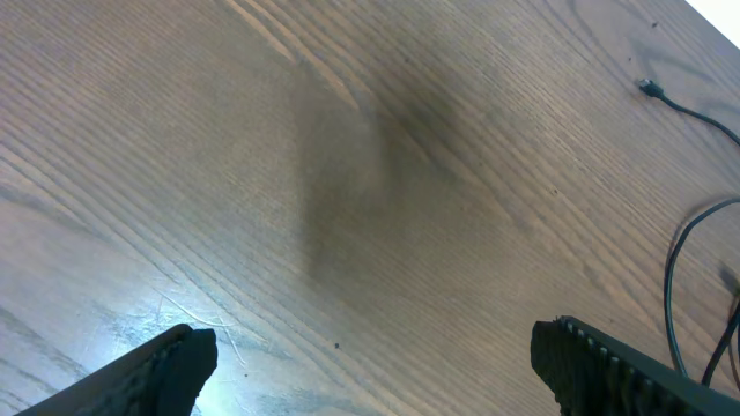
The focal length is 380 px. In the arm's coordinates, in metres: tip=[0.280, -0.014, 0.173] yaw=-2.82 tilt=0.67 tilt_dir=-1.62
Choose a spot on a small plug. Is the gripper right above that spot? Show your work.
Small plug: at (651, 88)
Where the gripper would land: (300, 295)
Offset right in the picture ≈ 0.343 m
Offset up in the picture ≈ 0.204 m
Picture right, in the arm's axes = (cos(yaw), sin(yaw)) = (cos(-2.82), sin(-2.82)) = (-0.949, -0.316)
Picture up, in the arm's axes = (-sin(yaw), cos(yaw)) = (0.316, -0.949)
Move = offset right · picture right + offset up · picture up = 0.343 · (-0.949, -0.316) + 0.204 · (0.316, -0.949) = (-0.261, -0.302) m
Goal = tip + move = (0.280, -0.014) + (-0.261, -0.302) = (0.019, -0.316) m
Distance to move = √((-0.261)² + (-0.302)²) = 0.399 m
Lined up (within 0.02 m)? 0.399 ≥ 0.02, so no
